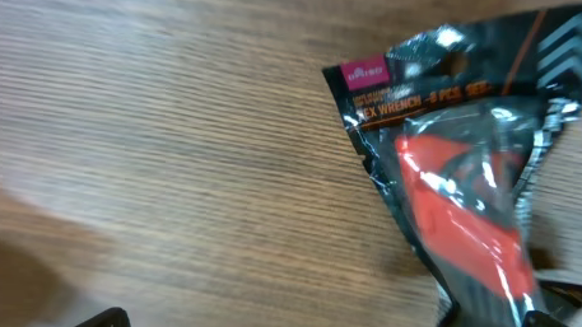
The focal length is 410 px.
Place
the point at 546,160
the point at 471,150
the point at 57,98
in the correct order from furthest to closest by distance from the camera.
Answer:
the point at 57,98 → the point at 546,160 → the point at 471,150

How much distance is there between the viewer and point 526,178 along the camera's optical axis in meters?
0.141

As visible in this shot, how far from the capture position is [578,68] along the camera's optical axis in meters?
0.127

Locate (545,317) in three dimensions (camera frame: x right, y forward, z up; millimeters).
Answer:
(54, 82, -33)

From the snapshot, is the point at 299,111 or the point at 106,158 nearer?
the point at 299,111

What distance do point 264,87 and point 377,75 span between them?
0.043 m

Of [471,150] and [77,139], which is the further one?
[77,139]

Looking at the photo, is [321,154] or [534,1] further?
[321,154]

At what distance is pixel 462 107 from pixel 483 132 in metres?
0.010

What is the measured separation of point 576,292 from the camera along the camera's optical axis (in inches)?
6.21

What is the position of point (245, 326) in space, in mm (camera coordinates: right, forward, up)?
(-22, 197, -78)

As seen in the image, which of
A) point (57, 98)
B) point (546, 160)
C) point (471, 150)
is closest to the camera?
point (471, 150)

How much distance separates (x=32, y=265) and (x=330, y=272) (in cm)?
14.2

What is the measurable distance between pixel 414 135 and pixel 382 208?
0.044m

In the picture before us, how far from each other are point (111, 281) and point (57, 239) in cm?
3.0

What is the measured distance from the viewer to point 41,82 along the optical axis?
166 mm

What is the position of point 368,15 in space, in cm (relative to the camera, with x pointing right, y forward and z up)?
(2.6, 13.7, 4.9)

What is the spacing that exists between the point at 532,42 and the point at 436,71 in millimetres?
30

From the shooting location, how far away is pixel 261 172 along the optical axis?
165mm

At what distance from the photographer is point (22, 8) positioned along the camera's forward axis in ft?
0.513

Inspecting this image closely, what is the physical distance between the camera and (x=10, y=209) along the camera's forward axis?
7.57 inches

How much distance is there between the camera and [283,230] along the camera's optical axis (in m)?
0.174

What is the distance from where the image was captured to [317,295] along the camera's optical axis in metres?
0.184
